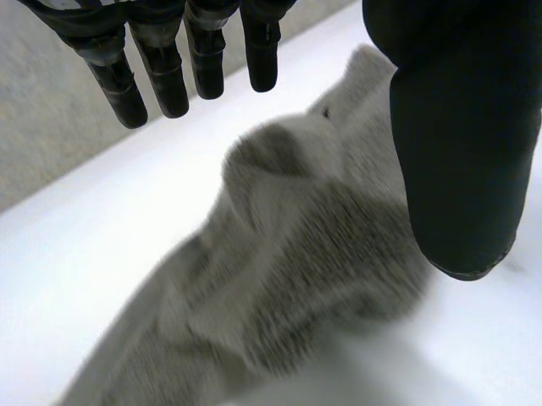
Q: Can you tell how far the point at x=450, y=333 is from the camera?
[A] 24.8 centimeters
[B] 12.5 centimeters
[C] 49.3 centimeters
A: A
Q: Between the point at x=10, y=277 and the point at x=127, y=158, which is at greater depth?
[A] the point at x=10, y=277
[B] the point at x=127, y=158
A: B
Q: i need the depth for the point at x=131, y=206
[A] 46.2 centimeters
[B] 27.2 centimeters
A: A
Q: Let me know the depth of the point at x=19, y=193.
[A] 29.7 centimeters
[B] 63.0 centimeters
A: B
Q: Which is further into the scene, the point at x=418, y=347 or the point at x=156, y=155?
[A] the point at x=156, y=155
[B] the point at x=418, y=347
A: A
